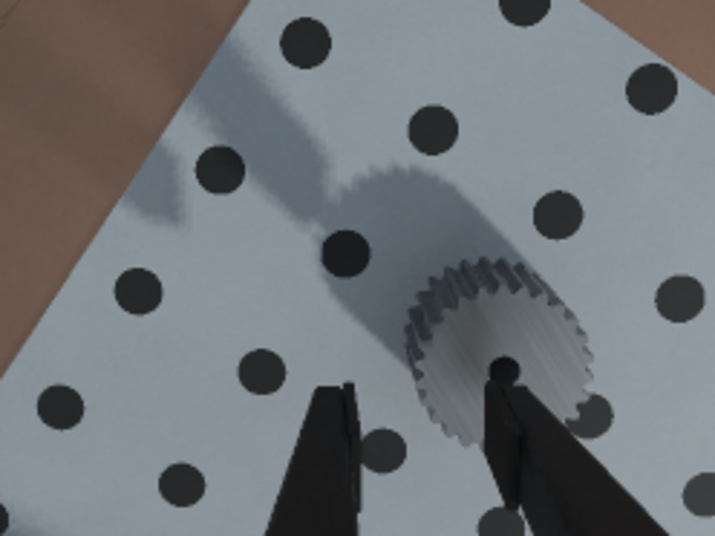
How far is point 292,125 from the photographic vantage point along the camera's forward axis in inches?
7.06

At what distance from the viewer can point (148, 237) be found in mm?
183

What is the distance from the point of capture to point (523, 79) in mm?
179

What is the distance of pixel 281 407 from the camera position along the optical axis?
19.3 cm

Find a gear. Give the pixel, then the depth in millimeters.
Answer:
(485, 332), 170 millimeters

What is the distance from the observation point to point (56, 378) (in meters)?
0.190
